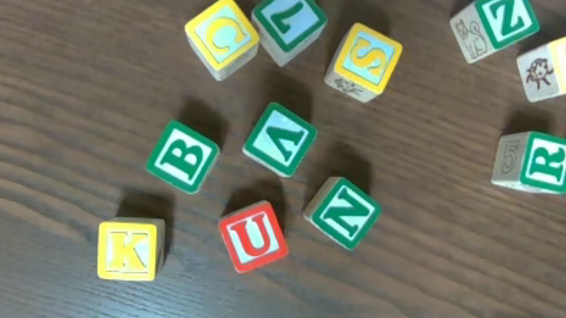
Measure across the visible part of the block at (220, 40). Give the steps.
Physical span ≈ 3.2 cm
Edges: (198, 56), (248, 20)
Apparent span = sqrt((248 - 198)^2 + (56 - 20)^2) = 62 px
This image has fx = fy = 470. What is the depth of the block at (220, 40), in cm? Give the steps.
Distance from the camera = focal length * physical span / apparent span = 470 * 3.2 / 62 = 24.3 cm
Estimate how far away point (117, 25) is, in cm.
27.1
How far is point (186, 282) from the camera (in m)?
0.278
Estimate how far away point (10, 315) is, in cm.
27.2
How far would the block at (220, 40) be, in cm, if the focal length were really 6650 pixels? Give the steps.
Distance from the camera = focal length * physical span / apparent span = 6650 * 3.2 / 62 = 343.2 cm
